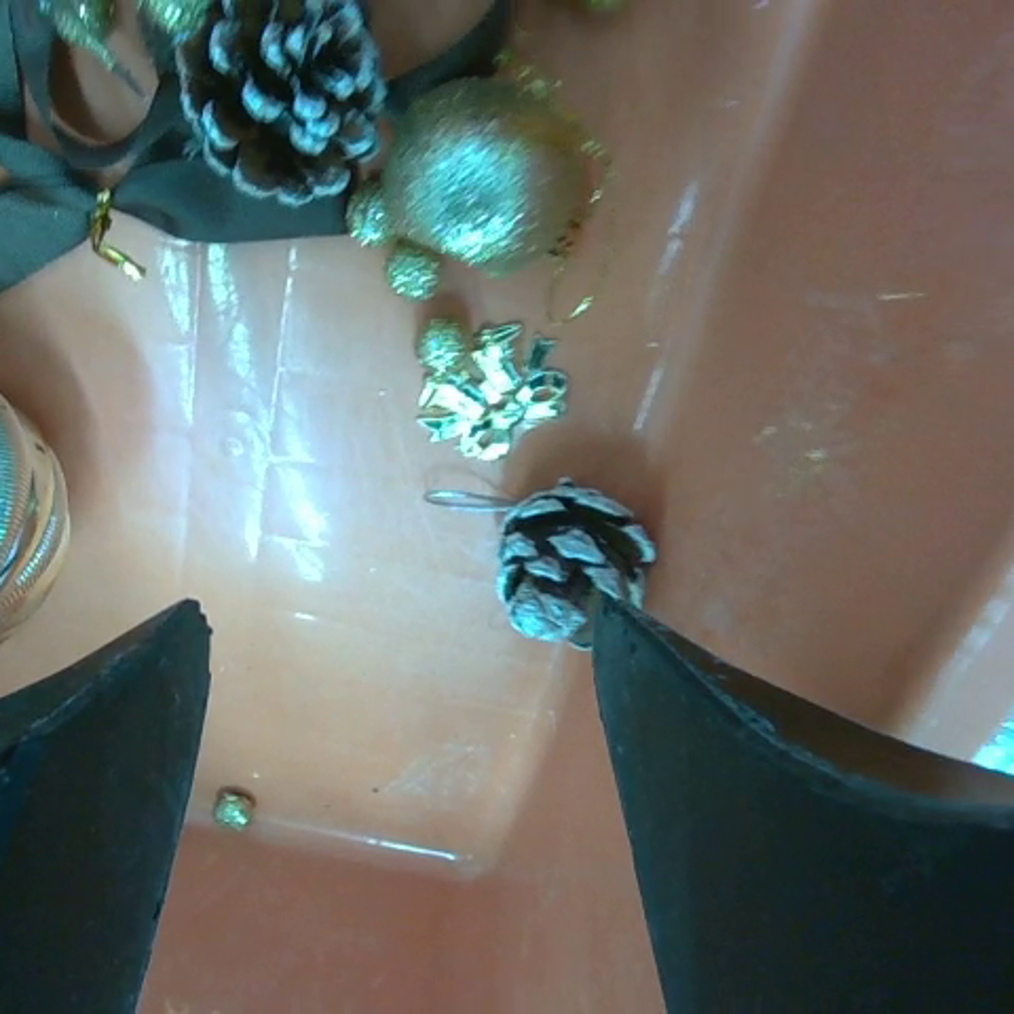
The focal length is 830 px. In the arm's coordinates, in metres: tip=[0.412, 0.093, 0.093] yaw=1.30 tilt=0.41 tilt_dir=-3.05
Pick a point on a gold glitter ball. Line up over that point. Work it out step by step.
Gold glitter ball: at (489, 163)
Spot straight below the gripper: (444, 446)
Error right in the picture ≈ 0.011 m
Error up in the picture ≈ 0.073 m
Picture right, in the arm's axes = (cos(yaw), sin(yaw)) = (cos(1.30), sin(1.30)) = (0.267, 0.964)
Picture up, in the arm's axes = (-sin(yaw), cos(yaw)) = (-0.964, 0.267)
Move = error right × picture right + error up × picture up = 0.011 × (0.267, 0.964) + 0.073 × (-0.964, 0.267) = (-0.067, 0.030) m
New position = tip + move = (0.412, 0.093) + (-0.067, 0.030) = (0.345, 0.123) m
Distance to move = √((-0.067)² + 0.030²) = 0.073 m
Lined up already (within 0.02 m)? 0.073 ≥ 0.02, so no
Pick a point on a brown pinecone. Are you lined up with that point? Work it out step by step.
Brown pinecone: at (282, 79)
Spot straight below the gripper: (444, 446)
Error right in the picture ≈ -0.029 m
Error up in the picture ≈ 0.087 m
Picture right, in the arm's axes = (cos(yaw), sin(yaw)) = (cos(1.30), sin(1.30)) = (0.267, 0.964)
Picture up, in the arm's axes = (-sin(yaw), cos(yaw)) = (-0.964, 0.267)
Move = error right × picture right + error up × picture up = -0.029 × (0.267, 0.964) + 0.087 × (-0.964, 0.267) = (-0.092, -0.005) m
New position = tip + move = (0.412, 0.093) + (-0.092, -0.005) = (0.320, 0.088) m
Distance to move = √((-0.092)² + (-0.005)²) = 0.092 m
Lined up (within 0.02 m)? 0.092 ≥ 0.02, so no
